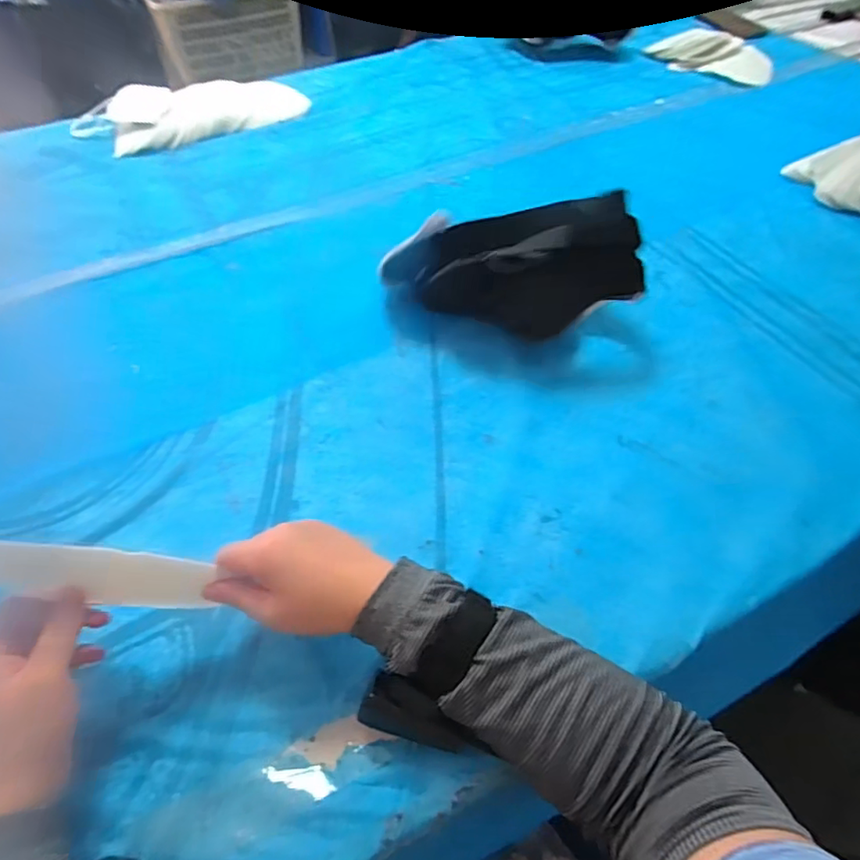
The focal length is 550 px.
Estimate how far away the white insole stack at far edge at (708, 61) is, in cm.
106.8
